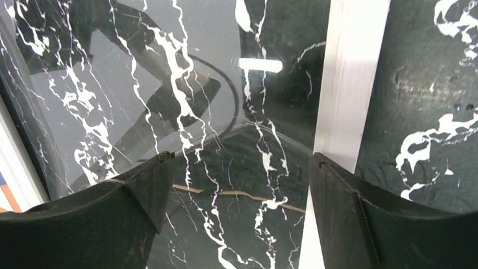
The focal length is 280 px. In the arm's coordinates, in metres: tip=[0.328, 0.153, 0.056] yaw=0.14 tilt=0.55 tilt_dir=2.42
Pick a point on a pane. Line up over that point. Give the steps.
Pane: at (153, 60)
Where the gripper would land: (265, 124)
Gap right in the image ≈ -0.081 m
Gap up in the image ≈ 0.036 m
Image right, in the arm's axes = (cos(yaw), sin(yaw)) = (cos(0.14), sin(0.14)) = (0.990, 0.140)
Image up, in the arm's axes = (-sin(yaw), cos(yaw)) = (-0.140, 0.990)
Move = gap right × image right + gap up × image up = -0.081 × (0.990, 0.140) + 0.036 × (-0.140, 0.990) = (-0.085, 0.024) m
Target = tip + move = (0.328, 0.153) + (-0.085, 0.024) = (0.243, 0.177) m
Distance to move = √((-0.085)² + 0.024²) = 0.088 m
Lined up already (within 0.02 m)? 0.088 ≥ 0.02, so no
